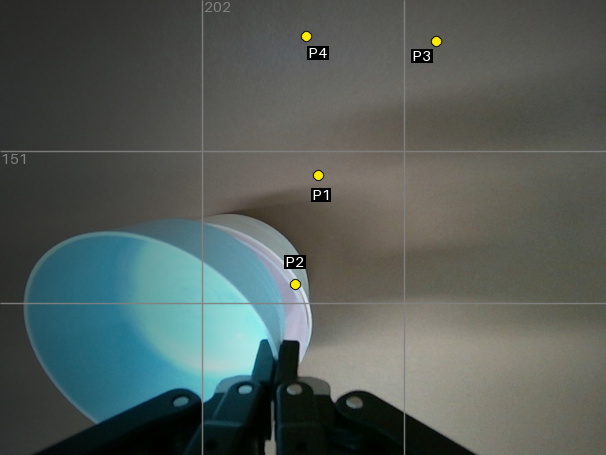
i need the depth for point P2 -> roughly 221 millimetres
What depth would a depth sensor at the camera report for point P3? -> roughly 188 millimetres
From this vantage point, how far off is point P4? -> roughly 200 millimetres
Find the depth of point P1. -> roughly 228 millimetres
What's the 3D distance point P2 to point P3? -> roughly 153 millimetres
